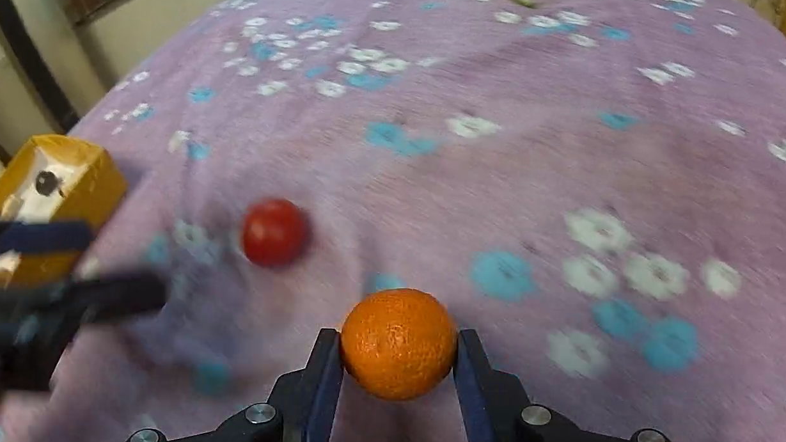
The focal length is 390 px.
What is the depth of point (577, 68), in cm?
24.0
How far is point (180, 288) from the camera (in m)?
0.18
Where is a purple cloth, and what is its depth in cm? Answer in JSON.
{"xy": [600, 170], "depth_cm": 17.8}
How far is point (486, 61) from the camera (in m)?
0.26
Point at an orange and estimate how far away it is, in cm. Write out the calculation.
Location: (398, 338)
Opposite edges: (357, 380), (441, 304)
Span in the image = √((441 - 357)² + (380 - 304)²) = 113 px
True span ≈ 3.3 cm
Distance from the camera = focal length × true span / span in the image = 390 × 3.3 / 113 = 11.4 cm
